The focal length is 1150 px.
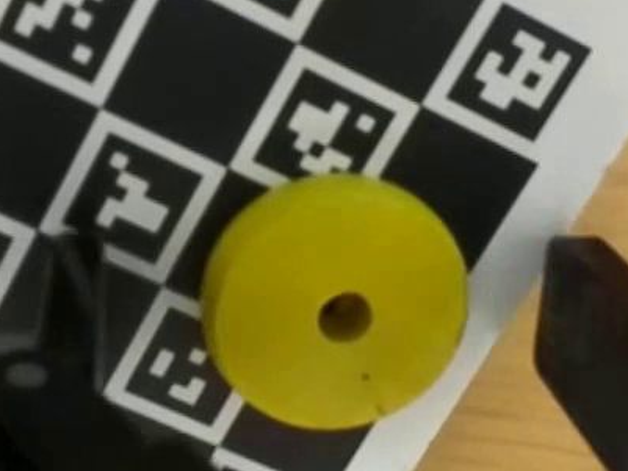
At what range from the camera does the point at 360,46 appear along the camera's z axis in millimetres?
160

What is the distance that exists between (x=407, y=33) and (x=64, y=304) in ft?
0.199

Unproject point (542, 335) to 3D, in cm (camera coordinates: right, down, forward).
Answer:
(3.2, 1.4, 17.2)

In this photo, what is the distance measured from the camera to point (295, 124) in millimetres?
163

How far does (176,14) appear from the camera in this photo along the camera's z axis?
0.502ft

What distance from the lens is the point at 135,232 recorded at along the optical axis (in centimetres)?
16.4

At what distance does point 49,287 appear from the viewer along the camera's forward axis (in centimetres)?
14.8

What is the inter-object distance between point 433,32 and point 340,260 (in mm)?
34

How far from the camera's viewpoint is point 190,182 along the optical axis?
163 mm

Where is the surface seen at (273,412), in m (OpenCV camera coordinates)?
(-0.006, 0.025, 0.169)

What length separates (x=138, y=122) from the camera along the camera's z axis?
0.158 meters

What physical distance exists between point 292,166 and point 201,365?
0.034 metres

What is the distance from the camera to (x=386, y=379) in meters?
0.170

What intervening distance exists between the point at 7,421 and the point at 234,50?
65 mm

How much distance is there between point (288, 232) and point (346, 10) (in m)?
0.031

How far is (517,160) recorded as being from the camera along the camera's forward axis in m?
0.173

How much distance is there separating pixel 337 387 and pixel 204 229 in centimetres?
2.9

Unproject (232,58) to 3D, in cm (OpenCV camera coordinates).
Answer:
(-1.1, -2.4, 15.7)
